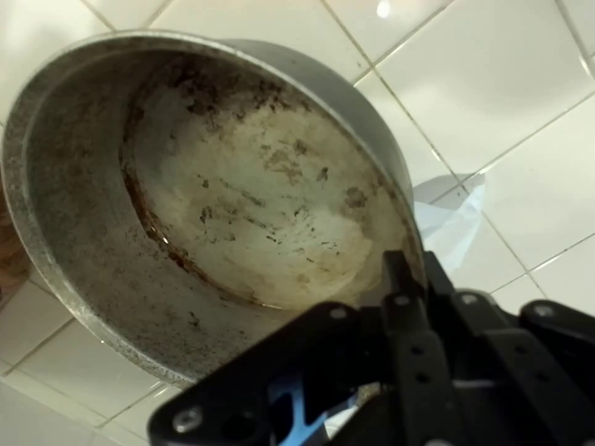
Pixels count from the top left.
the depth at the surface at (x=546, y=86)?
11.8 inches
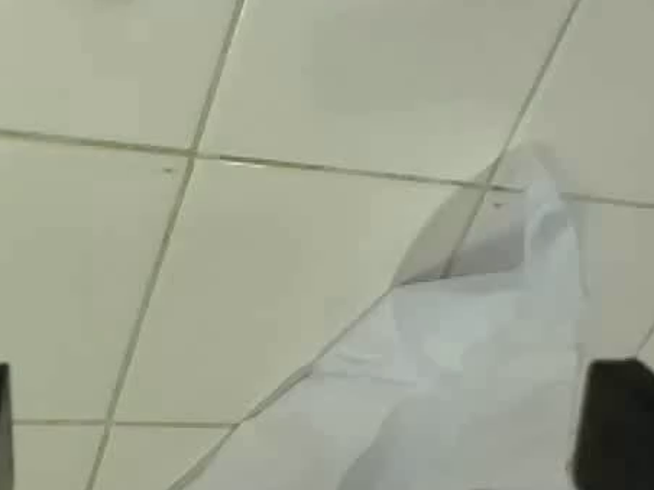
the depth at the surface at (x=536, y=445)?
18.7 inches
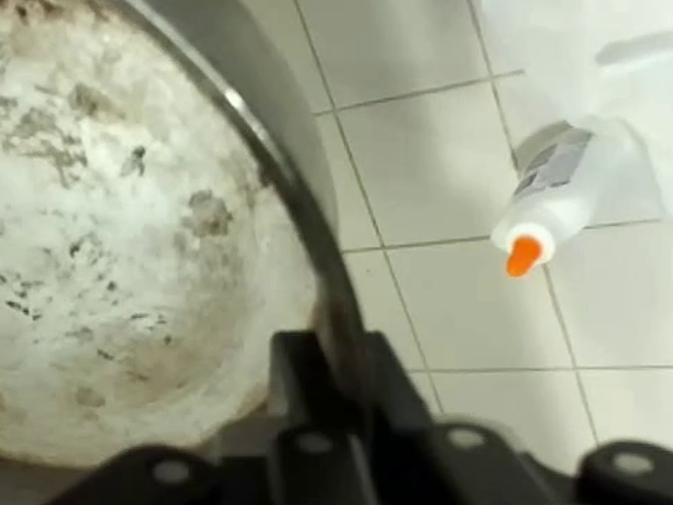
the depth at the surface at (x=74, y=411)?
8.5 inches
